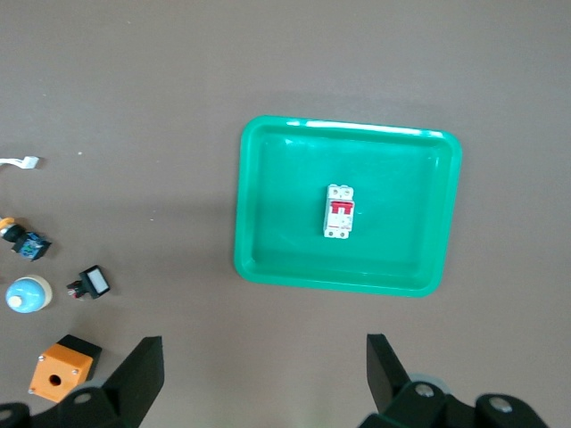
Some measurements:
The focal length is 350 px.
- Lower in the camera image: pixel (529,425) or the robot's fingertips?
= pixel (529,425)
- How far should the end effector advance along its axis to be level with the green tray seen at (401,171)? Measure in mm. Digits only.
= 395
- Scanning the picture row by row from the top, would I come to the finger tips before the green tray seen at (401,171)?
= no
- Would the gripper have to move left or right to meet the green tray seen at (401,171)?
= right
